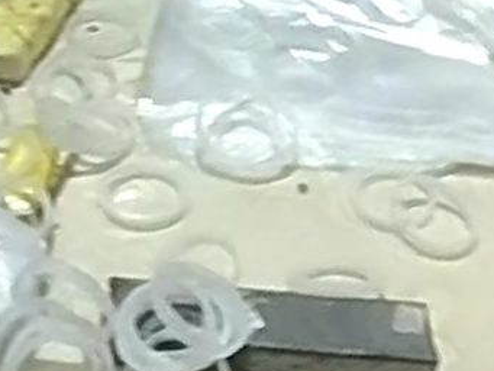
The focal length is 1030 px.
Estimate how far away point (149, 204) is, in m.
0.706
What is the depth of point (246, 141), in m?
0.752
